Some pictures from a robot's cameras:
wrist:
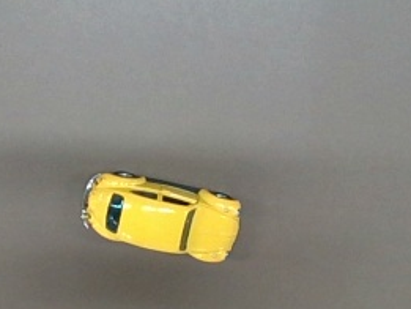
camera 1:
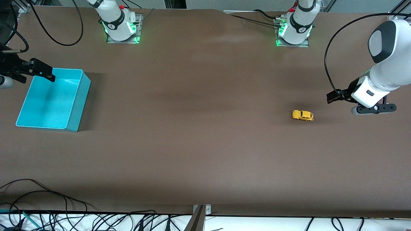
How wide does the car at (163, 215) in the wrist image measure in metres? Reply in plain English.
Around 0.048 metres, I'd say.
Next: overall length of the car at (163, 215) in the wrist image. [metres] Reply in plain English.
around 0.108 metres
